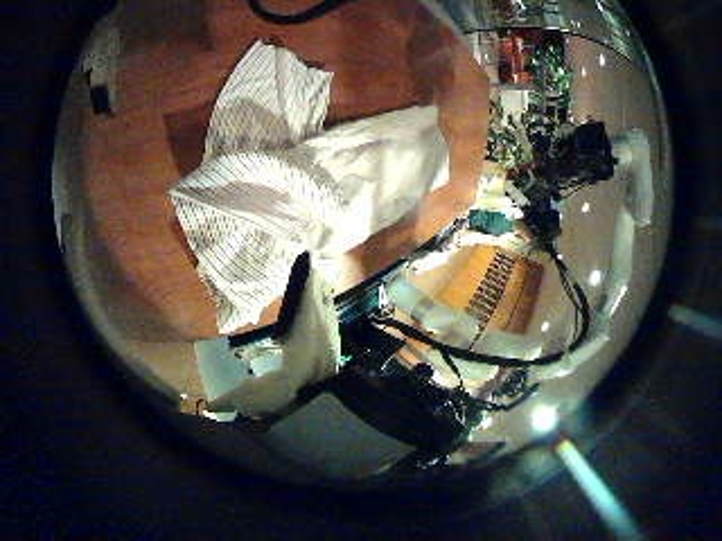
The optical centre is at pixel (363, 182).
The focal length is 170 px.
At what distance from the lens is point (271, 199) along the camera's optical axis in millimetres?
135

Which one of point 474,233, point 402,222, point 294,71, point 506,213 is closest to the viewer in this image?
point 294,71

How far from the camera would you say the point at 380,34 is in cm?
20.9

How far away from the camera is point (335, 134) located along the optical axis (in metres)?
0.18

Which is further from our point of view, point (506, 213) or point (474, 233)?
point (474, 233)

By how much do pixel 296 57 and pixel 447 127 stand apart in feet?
1.23

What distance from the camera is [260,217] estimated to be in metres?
0.12

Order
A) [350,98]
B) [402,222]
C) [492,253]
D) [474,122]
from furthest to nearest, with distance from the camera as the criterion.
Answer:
[492,253] > [474,122] > [402,222] > [350,98]

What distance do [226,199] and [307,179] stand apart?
0.210ft

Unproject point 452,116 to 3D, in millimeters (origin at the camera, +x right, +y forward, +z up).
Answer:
(232, 398, 174)

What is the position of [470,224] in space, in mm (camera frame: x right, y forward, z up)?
(777, 1098, -304)

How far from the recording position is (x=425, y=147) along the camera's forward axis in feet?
0.95

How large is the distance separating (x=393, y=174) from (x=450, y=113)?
0.890 feet

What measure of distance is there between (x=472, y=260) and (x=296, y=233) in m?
6.11

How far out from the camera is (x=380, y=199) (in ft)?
0.85

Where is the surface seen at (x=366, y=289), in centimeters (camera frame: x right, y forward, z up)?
(0.9, 45.3, -31.6)

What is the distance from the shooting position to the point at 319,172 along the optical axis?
0.15 meters

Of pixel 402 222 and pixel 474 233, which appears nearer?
pixel 402 222

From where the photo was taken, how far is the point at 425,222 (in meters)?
0.44

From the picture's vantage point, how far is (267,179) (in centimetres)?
13.0

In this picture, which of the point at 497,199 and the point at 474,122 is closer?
the point at 474,122

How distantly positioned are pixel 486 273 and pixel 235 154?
6187 millimetres

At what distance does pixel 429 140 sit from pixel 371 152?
14.0cm
